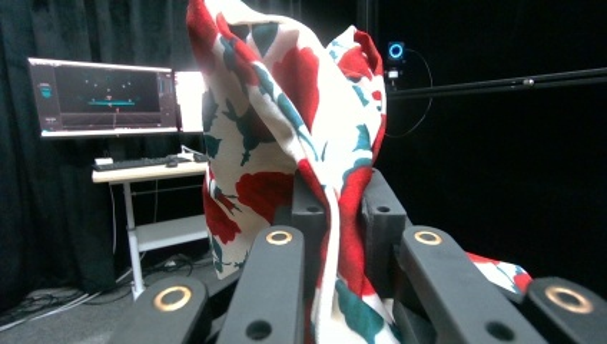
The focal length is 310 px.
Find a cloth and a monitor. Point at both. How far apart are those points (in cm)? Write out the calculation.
Cloth: at (308, 89), depth ≈ 10.0 cm
Monitor: at (99, 99), depth ≈ 146.5 cm
Difference across the image ≈ 102.5 cm
Depth difference = 146.5 - 10.0 = 136.5 cm
Distance = √(difference across the image² + depth difference²) = √(102.5² + 136.5²) = 170.7 cm
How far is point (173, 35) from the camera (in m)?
1.814
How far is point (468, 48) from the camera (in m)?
1.157
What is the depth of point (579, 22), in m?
0.897
